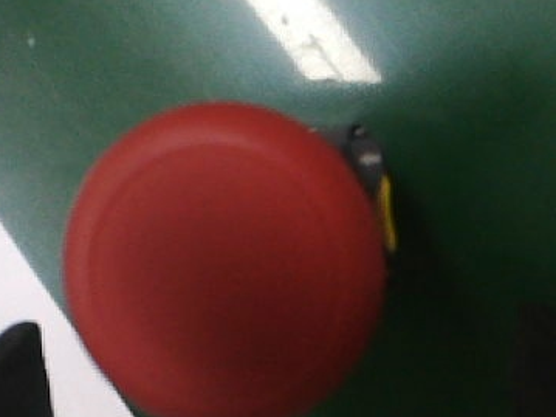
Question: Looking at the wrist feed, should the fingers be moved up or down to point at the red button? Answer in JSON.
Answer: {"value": "up"}

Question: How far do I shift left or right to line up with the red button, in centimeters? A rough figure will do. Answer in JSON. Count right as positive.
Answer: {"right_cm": -1}

